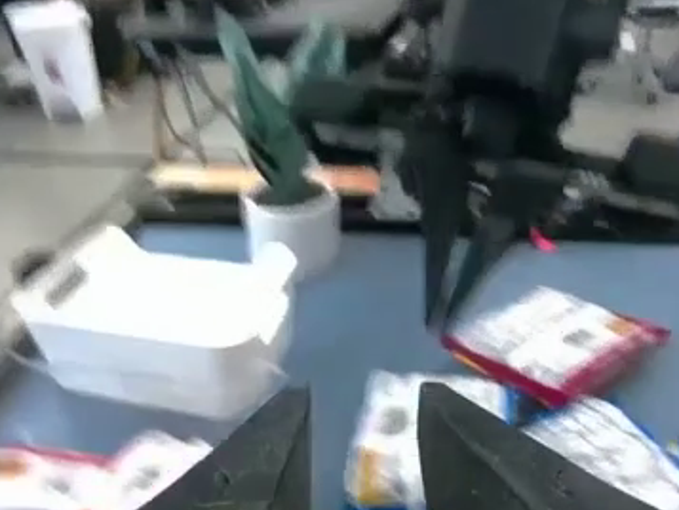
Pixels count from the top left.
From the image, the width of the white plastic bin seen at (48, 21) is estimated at 0.41m.
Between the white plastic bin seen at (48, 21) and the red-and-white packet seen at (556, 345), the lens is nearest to the red-and-white packet.
